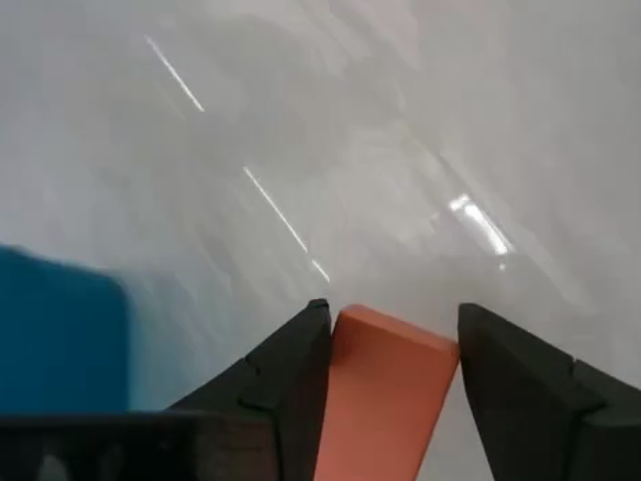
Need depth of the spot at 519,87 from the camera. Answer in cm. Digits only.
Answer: 16.0
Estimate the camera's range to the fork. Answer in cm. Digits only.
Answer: no fork in this image
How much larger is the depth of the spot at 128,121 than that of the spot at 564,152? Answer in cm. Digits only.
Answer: 4.8
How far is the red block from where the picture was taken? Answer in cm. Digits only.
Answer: 9.8
